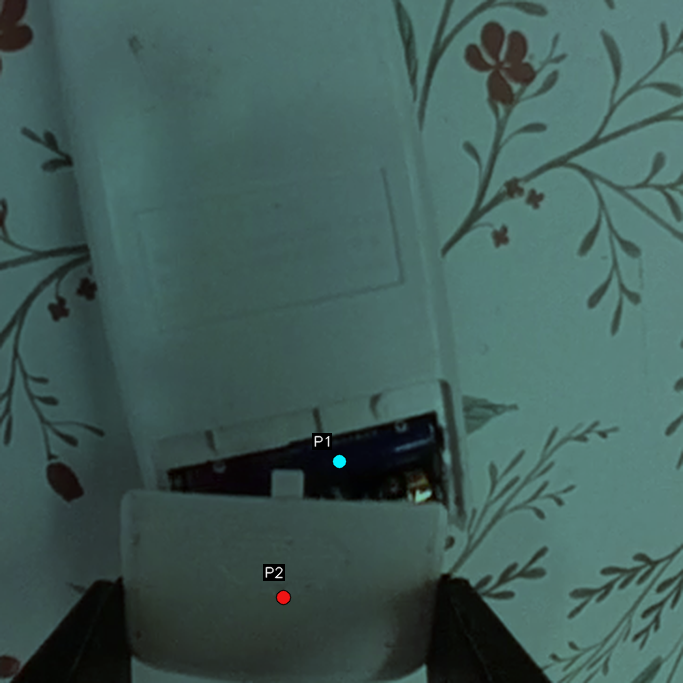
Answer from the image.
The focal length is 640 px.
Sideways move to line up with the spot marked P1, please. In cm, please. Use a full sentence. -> Taken left-right from the claw, the spot marked P1 is located 1.0 centimeters right.
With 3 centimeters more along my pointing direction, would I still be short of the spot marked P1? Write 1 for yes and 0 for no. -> 0
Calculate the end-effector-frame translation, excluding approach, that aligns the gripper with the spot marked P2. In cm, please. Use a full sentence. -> In the plane at right angles to the fingers, the tool must move to align with the spot marked P2 by 0.1 centimeters right and 0.8 centimeters up.
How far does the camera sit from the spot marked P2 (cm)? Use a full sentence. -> From the lens, the spot marked P2 is about 8.7 centimeters away.
